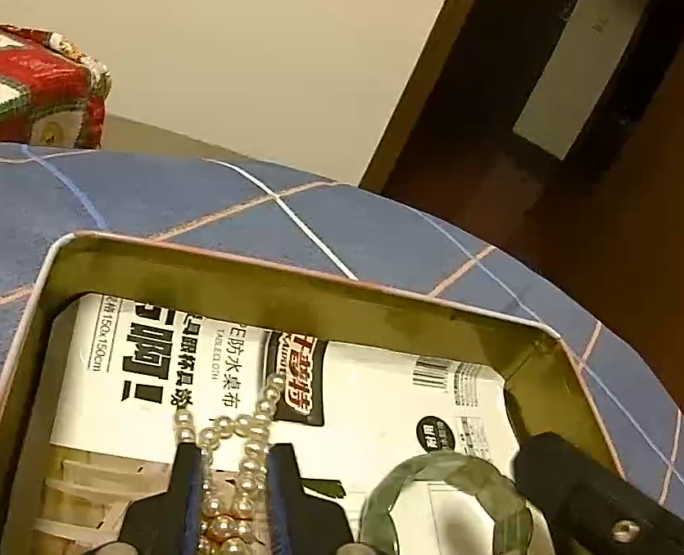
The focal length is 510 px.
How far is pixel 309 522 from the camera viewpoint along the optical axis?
8.8 cm

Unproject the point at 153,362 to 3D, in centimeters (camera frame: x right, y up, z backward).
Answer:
(-6.2, -2.8, -15.7)

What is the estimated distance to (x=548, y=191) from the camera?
2937 millimetres

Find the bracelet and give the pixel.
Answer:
(509, 530)

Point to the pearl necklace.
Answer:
(237, 551)

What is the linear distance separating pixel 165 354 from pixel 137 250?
38 millimetres

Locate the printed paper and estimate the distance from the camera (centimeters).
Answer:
[389,395], 19.3 centimeters

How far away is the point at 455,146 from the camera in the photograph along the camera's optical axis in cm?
263.3

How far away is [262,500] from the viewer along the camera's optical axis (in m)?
0.14

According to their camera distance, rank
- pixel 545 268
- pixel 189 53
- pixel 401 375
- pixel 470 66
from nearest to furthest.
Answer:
1. pixel 401 375
2. pixel 189 53
3. pixel 545 268
4. pixel 470 66

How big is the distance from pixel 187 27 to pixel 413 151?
1.29m

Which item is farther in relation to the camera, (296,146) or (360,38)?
(296,146)

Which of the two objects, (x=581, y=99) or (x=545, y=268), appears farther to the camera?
(x=581, y=99)

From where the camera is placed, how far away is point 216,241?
21.5 cm

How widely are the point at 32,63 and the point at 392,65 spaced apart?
99.5cm

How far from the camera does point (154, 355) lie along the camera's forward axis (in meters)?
0.16

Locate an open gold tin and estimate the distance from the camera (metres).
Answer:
[291,272], 0.161 metres

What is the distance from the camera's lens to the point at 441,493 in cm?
17.2

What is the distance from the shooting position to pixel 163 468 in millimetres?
136

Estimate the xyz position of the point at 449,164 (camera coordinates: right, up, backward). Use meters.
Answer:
(0.526, 0.540, -2.344)

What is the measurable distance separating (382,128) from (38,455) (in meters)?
1.27
